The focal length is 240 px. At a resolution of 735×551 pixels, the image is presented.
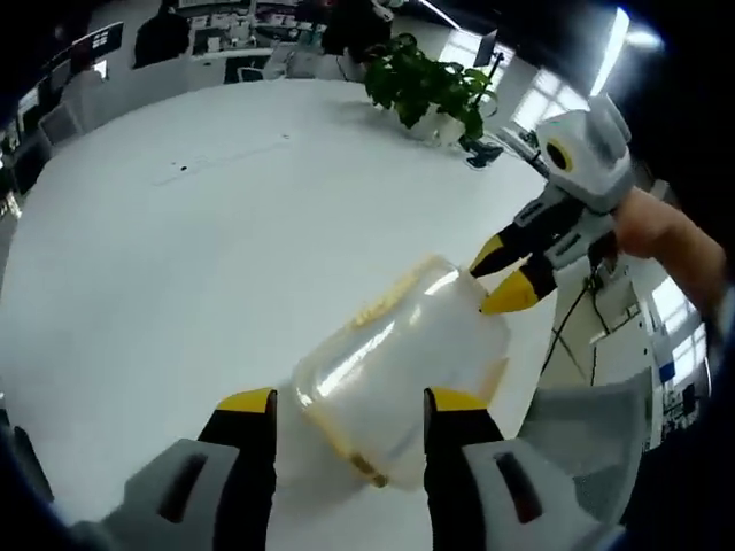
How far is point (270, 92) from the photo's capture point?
0.58 meters

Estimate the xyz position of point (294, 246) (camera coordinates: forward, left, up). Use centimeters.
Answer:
(26.4, 7.4, 3.4)

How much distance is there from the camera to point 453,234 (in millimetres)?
368

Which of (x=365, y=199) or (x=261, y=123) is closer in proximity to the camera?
(x=365, y=199)

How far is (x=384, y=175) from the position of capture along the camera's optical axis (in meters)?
0.41

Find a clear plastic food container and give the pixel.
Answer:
[389,361]

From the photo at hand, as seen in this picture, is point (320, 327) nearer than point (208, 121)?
Yes

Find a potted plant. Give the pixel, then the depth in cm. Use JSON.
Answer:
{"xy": [426, 85], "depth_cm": 43.6}

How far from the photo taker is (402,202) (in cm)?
37.3

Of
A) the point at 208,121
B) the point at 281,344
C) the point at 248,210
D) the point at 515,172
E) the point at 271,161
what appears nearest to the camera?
the point at 281,344

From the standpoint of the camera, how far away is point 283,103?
1.725 feet

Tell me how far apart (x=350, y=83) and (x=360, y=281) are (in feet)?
3.86

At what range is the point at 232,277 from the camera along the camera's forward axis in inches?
8.64

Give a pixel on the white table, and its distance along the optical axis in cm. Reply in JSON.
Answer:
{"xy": [172, 242], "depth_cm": 21.6}

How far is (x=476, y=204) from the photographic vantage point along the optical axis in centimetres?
46.1

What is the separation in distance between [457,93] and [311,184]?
0.46 m

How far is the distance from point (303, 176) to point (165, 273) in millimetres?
241

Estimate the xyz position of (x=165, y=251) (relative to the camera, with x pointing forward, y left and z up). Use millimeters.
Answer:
(207, 218, 28)

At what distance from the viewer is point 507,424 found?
8.24 inches

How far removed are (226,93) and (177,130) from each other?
32.6 cm
